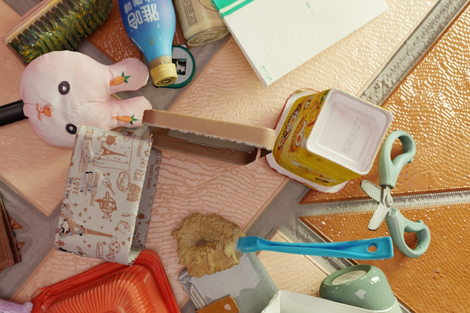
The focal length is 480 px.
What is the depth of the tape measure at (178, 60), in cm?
61.4
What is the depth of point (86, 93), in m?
0.565
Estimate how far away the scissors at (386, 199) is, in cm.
58.7
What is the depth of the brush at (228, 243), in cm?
56.3
